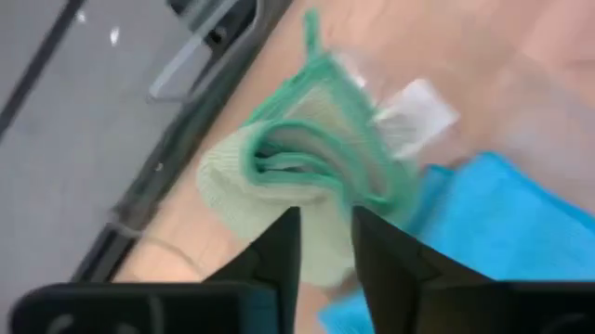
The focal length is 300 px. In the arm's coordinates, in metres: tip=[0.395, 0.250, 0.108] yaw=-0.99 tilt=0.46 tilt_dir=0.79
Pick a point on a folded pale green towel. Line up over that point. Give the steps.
Folded pale green towel: at (297, 176)
Where the gripper would land: (329, 211)
Error right in the picture ≈ -0.012 m
Error up in the picture ≈ 0.018 m
Picture right, in the arm's axes = (cos(yaw), sin(yaw)) = (cos(-0.99), sin(-0.99)) = (0.549, -0.836)
Picture up, in the arm's axes = (-sin(yaw), cos(yaw)) = (0.836, 0.549)
Move = error right · picture right + error up · picture up = -0.012 · (0.549, -0.836) + 0.018 · (0.836, 0.549) = (0.008, 0.020) m
New position = tip + move = (0.395, 0.250) + (0.008, 0.020) = (0.403, 0.270) m
Distance to move = √(0.008² + 0.020²) = 0.022 m
Lined up already (within 0.02 m)? 0.022 ≥ 0.02, so no
